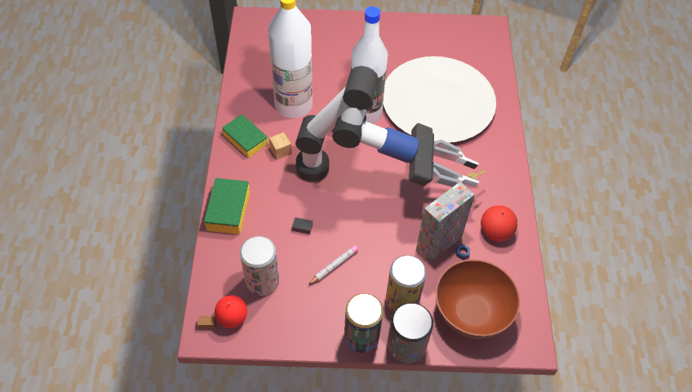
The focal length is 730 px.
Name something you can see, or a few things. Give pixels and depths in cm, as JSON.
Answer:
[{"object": "can", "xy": [410, 332], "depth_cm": 125.2}, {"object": "block", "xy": [206, 322], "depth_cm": 135.4}, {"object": "marker", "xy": [334, 264], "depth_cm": 143.2}, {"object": "box", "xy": [444, 221], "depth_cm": 134.0}]

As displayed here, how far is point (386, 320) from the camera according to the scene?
54.42 inches

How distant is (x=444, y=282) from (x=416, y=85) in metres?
0.539

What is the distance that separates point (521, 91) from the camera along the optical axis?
270.0cm

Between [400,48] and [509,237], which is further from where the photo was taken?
[400,48]

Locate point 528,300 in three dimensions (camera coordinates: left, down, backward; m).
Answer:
(-0.355, 0.203, -1.413)

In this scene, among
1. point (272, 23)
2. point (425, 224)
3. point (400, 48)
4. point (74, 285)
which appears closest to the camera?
point (425, 224)

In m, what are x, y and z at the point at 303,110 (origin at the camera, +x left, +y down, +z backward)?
(0.097, -0.193, -1.644)

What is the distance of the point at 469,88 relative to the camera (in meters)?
1.708

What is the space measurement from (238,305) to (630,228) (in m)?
1.536

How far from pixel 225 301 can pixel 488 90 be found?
2.599 feet

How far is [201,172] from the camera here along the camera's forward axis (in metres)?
2.458

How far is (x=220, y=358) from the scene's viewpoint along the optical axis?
1.334 meters

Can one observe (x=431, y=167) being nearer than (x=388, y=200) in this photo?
Yes

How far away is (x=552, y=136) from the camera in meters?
2.581

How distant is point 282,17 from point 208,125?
1.194 m

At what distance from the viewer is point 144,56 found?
275.2 cm

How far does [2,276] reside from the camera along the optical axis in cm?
222.4
